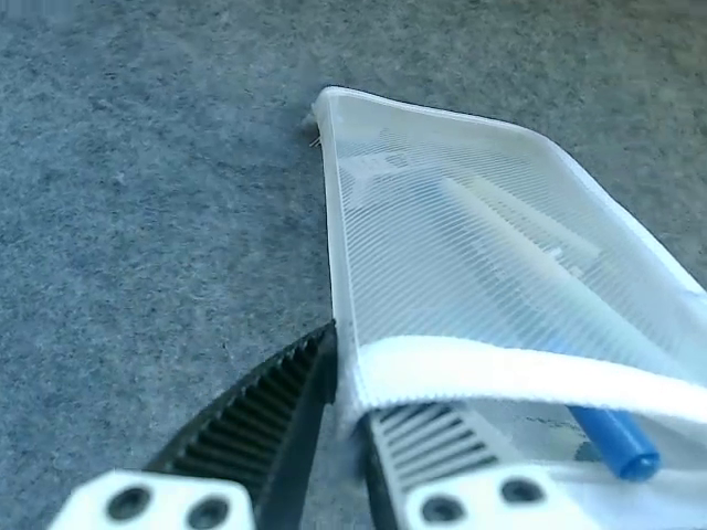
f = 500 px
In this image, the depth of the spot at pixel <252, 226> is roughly 10.2 in.
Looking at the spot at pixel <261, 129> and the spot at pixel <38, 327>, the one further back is the spot at pixel <261, 129>.
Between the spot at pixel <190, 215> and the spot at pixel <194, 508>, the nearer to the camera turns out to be the spot at pixel <194, 508>.
